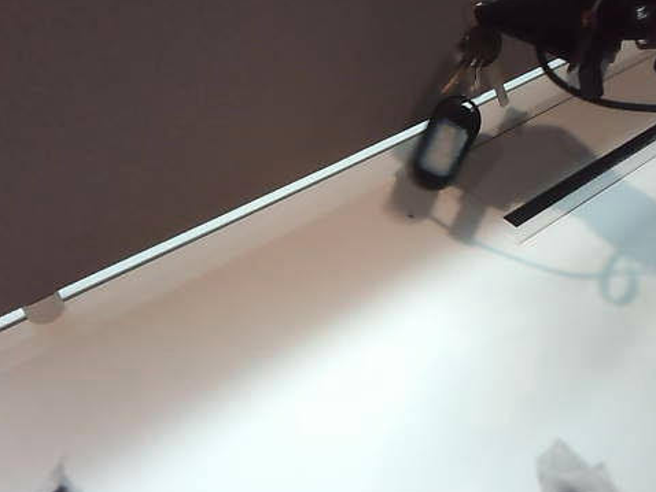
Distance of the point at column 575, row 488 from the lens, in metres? 0.341 metres
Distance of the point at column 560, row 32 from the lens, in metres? 0.359 metres
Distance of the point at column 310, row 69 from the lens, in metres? 0.431 metres
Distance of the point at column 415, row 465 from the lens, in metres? 0.352 metres
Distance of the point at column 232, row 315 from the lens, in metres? 0.426 metres
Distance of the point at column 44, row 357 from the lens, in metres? 0.405 metres
